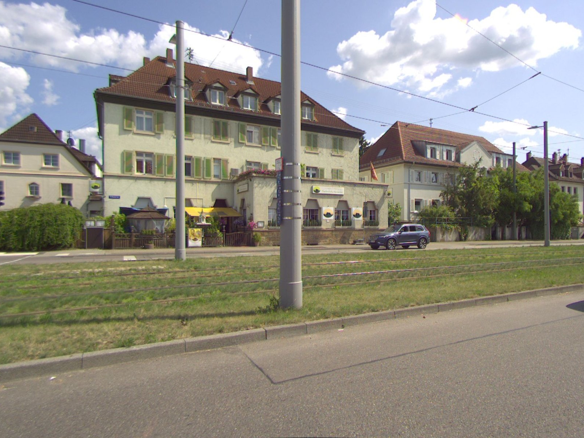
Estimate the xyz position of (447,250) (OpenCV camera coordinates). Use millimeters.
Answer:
(7960, 1558, 17927)

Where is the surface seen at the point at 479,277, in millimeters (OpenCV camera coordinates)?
(4686, 1395, 8669)

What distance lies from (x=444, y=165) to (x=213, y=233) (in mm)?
27060

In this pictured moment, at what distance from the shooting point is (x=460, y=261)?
1340 cm

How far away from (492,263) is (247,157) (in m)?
22.2

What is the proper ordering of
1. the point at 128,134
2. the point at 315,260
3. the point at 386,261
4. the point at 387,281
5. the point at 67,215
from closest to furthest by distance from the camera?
the point at 387,281 → the point at 386,261 → the point at 315,260 → the point at 67,215 → the point at 128,134

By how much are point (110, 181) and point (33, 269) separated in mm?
16868

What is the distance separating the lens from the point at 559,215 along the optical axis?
145 ft

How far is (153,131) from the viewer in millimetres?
27407

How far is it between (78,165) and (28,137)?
5.06 m

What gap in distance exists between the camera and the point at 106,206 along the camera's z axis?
26.1 metres

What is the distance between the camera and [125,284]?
332 inches

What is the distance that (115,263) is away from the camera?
12047 mm

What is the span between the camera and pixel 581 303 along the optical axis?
21.0 feet

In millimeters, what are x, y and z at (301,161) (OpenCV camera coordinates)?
(775, -4277, 27781)

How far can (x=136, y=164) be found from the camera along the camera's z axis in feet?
89.5

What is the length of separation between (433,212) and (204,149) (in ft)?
74.3

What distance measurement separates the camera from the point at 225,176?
97.9ft

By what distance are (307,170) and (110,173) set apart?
16.1m

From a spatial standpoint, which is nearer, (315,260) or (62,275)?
(62,275)

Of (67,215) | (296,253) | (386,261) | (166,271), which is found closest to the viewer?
(296,253)

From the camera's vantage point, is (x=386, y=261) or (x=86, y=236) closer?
(x=386, y=261)

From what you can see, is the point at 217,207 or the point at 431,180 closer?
the point at 217,207
